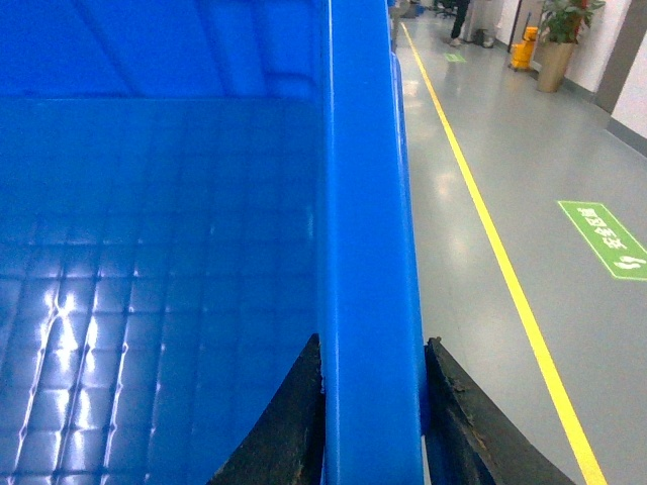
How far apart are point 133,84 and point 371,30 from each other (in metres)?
0.23

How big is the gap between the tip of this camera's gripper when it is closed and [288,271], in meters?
0.14

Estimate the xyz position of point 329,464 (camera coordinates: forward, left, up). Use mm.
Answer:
(69, 0, -37)

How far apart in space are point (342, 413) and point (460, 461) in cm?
2.1

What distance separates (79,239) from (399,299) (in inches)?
9.26

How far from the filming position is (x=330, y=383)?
7.0 centimetres

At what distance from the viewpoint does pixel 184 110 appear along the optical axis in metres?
0.28

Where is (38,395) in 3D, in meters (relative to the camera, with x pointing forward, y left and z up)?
(0.216, 0.157, -0.078)

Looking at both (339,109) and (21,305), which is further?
(21,305)

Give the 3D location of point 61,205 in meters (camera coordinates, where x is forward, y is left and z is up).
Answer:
(0.253, 0.170, 0.028)

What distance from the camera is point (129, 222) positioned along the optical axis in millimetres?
246

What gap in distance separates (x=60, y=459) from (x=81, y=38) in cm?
23.5

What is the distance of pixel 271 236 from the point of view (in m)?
0.24

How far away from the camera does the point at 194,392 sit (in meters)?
0.21

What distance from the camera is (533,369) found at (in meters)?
1.34

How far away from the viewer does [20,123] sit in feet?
0.89

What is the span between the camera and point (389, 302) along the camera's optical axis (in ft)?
0.26

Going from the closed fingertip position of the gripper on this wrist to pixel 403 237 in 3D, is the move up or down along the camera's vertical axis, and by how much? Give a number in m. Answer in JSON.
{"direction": "up", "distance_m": 0.025}

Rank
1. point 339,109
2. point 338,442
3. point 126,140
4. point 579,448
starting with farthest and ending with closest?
point 579,448 → point 126,140 → point 339,109 → point 338,442

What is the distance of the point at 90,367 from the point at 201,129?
159 millimetres

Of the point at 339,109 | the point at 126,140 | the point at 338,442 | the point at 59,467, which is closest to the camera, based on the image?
the point at 338,442

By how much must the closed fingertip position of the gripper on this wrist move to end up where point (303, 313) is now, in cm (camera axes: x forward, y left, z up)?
(12.7, 2.5, -1.3)

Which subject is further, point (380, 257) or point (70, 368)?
point (70, 368)

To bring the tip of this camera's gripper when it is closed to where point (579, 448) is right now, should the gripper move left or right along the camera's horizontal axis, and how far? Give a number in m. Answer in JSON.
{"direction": "right", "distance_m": 0.685}

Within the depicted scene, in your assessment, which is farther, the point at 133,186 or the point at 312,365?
the point at 133,186

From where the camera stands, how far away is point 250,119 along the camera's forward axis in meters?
0.27
